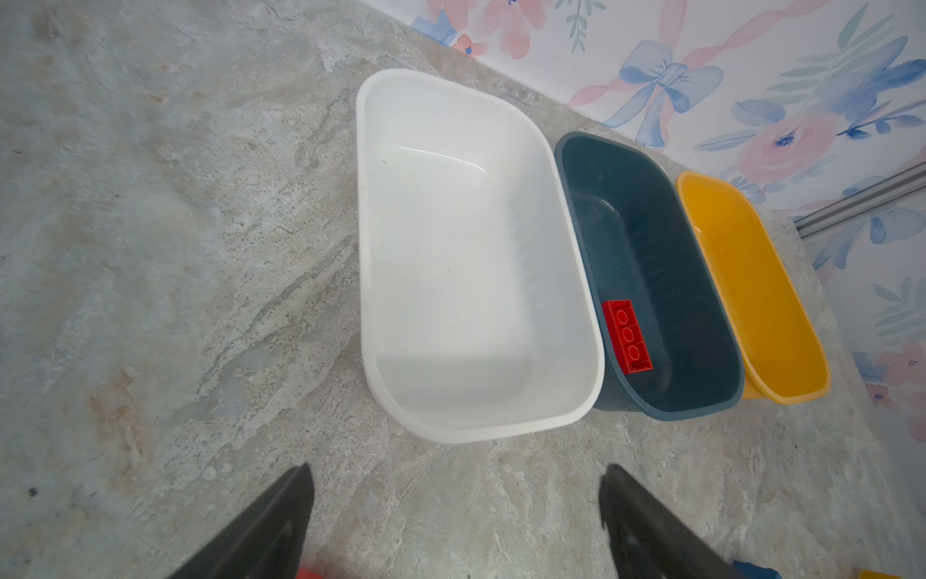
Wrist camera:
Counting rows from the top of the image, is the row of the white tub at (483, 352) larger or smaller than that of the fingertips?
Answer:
smaller
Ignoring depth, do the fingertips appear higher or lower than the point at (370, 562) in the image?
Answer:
higher
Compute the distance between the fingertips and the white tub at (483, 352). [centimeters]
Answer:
16.7
